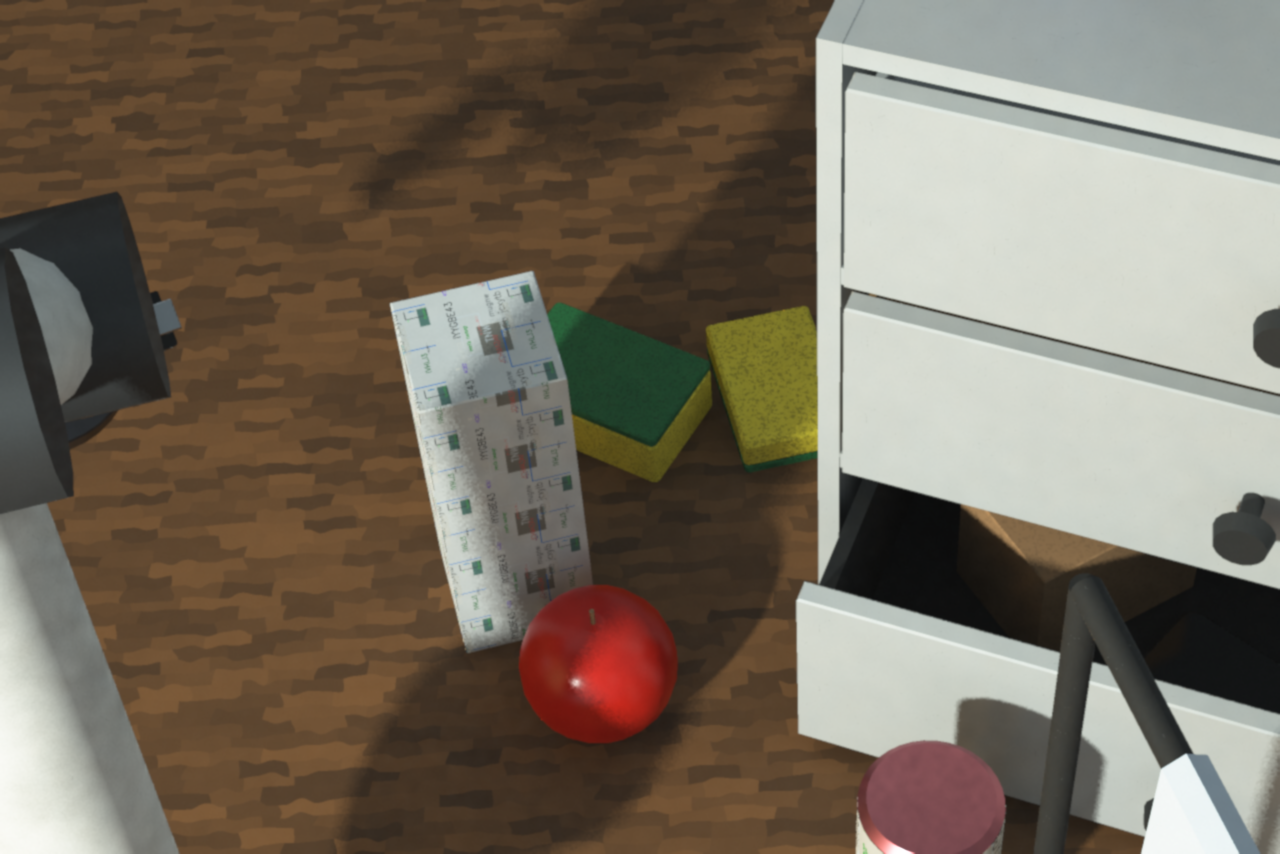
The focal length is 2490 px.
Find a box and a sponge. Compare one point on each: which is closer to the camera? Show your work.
Box: pixel (495, 451), depth: about 119.8 cm
Sponge: pixel (629, 392), depth: about 137.7 cm
Compare the depths: 119.8 < 137.7
Closer: box
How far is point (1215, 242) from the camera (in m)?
0.99
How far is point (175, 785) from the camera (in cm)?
128.0
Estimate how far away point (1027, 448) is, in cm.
113.2
